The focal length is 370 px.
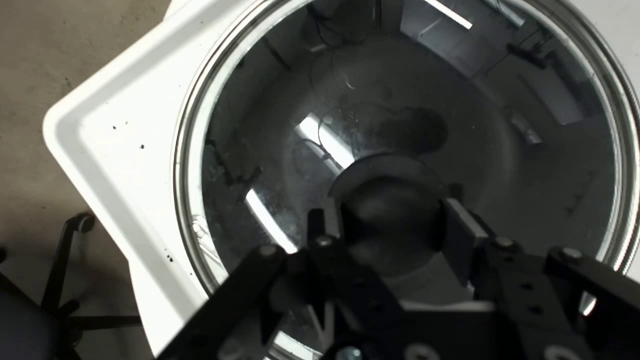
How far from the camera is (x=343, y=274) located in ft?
0.332

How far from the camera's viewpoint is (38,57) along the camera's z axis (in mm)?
1133

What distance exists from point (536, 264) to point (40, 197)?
59.95 inches

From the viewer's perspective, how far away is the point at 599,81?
18.7cm

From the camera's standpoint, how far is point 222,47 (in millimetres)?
201

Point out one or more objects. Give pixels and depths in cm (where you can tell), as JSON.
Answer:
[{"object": "lid", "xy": [504, 100]}, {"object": "round knob", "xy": [390, 210], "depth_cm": 15.9}]

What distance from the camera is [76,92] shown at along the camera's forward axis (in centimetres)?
33.3

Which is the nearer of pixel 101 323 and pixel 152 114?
pixel 152 114

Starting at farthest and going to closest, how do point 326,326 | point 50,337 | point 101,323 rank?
point 101,323 > point 50,337 > point 326,326

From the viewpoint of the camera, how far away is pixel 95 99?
0.343m

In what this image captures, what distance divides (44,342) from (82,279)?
0.381 m

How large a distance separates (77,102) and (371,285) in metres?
0.351

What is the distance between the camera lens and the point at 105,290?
129.7 centimetres

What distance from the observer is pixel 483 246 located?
128 mm

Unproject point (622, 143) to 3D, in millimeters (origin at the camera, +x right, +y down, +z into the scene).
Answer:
(155, -19, 188)

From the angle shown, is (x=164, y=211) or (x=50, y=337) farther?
(x=50, y=337)

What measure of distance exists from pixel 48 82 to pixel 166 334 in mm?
1110

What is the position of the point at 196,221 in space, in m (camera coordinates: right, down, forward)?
(-0.075, 0.025, 0.224)
